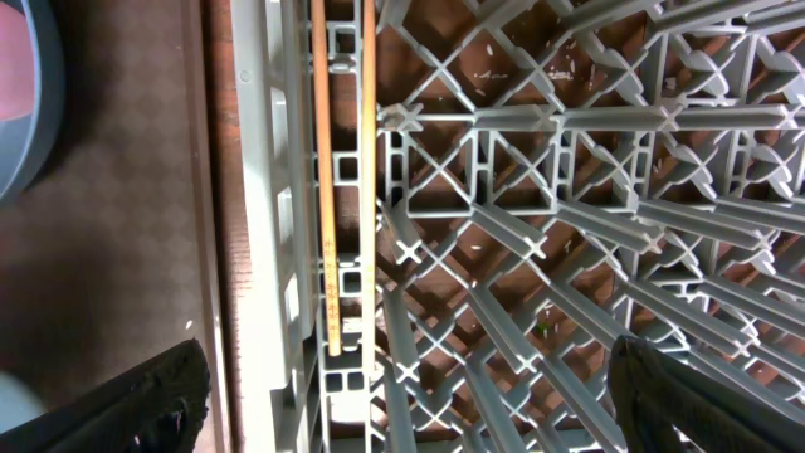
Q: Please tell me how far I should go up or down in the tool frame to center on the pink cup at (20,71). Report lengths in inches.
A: 2.2 inches up.
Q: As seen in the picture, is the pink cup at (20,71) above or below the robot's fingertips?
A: Above.
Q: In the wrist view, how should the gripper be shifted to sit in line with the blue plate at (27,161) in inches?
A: 6.5 inches left, then 0.9 inches up.
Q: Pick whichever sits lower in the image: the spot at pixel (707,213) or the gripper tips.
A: The gripper tips.
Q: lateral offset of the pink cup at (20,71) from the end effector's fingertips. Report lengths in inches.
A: 7.6 inches left.
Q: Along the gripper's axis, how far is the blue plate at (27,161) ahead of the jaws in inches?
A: 4.0 inches.
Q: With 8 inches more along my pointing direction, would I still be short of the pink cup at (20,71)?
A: No.
